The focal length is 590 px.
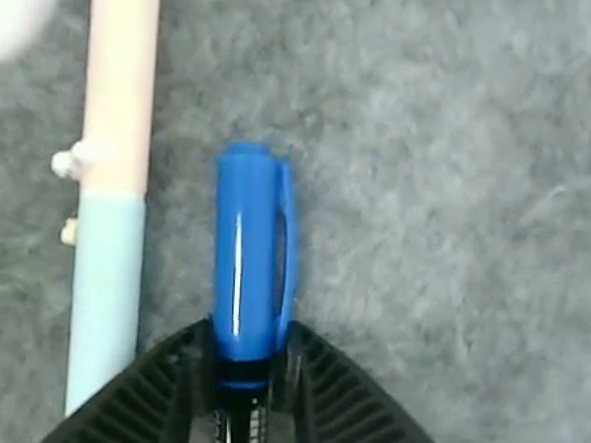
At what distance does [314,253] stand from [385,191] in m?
0.020

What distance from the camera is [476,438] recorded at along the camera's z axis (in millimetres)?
124

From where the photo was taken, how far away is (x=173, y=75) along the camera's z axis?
12.0 cm

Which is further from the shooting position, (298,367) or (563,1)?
(563,1)

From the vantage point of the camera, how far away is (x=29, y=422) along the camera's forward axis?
116mm

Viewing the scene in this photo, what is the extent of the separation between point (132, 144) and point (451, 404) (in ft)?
0.273

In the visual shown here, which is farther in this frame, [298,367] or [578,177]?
[578,177]

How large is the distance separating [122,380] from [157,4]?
0.230 ft

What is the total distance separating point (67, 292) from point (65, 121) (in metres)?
0.033

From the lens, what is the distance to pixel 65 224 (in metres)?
0.116

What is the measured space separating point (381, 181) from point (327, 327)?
0.032m

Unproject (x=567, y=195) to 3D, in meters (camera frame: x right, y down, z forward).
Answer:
(0.057, -0.005, 0.127)

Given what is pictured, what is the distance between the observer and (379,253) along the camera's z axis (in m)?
0.123

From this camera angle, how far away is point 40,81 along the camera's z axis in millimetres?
116

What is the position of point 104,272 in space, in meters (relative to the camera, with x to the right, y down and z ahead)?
(-0.035, 0.009, 0.108)

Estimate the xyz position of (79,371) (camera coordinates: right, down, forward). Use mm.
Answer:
(-40, 28, 108)

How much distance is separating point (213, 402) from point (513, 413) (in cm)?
6.4

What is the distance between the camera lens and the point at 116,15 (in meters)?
0.110

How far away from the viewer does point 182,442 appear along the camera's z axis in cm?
10.0

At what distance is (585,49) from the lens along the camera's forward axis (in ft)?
0.422
